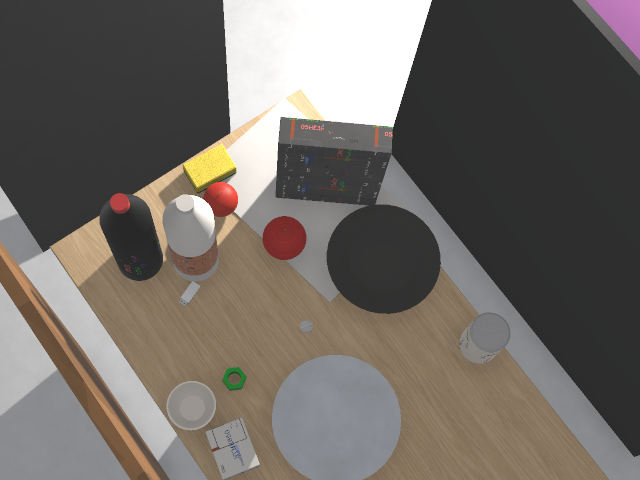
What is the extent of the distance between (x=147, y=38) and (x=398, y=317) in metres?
0.807

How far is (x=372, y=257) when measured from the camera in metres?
1.950

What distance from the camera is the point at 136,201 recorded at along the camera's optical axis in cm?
168.9

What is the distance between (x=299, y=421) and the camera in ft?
6.046

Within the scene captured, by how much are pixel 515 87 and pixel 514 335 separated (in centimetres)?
89.6

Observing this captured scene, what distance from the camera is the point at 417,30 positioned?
9.907 ft

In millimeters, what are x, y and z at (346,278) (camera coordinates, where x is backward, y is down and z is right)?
(-1926, 74, 51)

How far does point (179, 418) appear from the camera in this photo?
5.991 feet

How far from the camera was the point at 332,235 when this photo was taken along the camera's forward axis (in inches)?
76.29

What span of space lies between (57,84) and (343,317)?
764 mm

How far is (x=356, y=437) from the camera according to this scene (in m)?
1.840

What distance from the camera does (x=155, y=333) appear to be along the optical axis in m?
1.883

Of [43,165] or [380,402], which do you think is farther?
[43,165]

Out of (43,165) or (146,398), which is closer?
(43,165)

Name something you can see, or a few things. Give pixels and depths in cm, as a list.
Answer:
- plug (189, 293): 190.4 cm
- can (484, 338): 180.5 cm

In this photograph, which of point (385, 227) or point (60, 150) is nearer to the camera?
point (385, 227)

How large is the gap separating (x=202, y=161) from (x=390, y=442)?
0.650 metres

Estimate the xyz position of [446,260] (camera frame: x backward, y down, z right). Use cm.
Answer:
(-279.1, 5.7, 35.3)
